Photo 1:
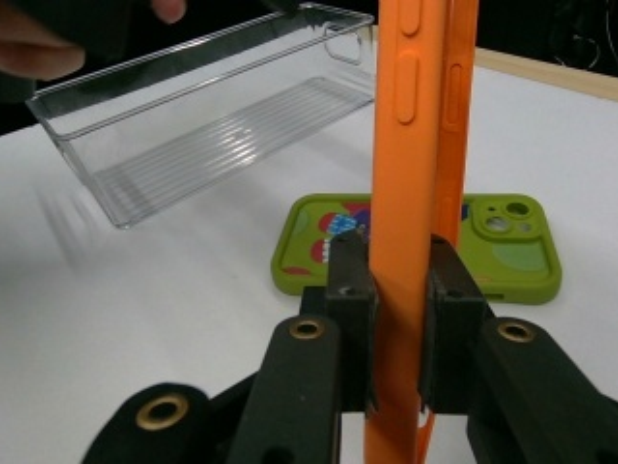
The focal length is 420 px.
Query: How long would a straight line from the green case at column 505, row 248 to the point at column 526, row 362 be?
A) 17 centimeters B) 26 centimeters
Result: A
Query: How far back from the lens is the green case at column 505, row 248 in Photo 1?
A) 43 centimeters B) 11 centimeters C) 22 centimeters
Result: C
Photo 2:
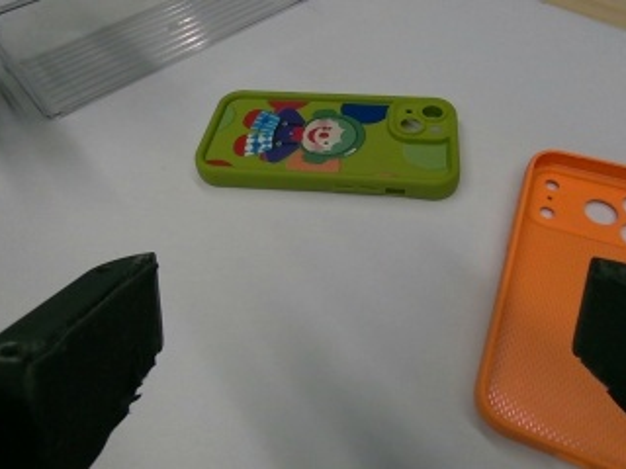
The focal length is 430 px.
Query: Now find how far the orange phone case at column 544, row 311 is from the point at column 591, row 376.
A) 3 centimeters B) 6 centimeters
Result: A
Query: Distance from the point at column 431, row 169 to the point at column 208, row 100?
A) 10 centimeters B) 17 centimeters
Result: B
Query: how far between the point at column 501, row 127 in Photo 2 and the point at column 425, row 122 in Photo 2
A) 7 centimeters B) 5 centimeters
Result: B
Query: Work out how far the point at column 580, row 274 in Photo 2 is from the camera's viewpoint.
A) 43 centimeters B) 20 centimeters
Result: B
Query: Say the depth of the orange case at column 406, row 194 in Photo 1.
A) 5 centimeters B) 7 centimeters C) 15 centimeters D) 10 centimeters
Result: B
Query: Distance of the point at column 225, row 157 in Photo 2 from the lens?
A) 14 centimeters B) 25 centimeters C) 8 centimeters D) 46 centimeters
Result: B
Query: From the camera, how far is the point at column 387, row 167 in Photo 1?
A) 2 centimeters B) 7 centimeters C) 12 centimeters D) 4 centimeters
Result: B
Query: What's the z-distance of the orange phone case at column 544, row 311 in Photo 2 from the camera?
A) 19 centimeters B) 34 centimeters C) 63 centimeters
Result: A
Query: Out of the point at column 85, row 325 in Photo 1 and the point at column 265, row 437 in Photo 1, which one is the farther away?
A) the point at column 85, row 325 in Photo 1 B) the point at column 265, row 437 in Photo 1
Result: A
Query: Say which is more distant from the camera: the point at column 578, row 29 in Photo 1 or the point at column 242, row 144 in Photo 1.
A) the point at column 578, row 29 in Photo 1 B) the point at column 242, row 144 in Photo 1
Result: A
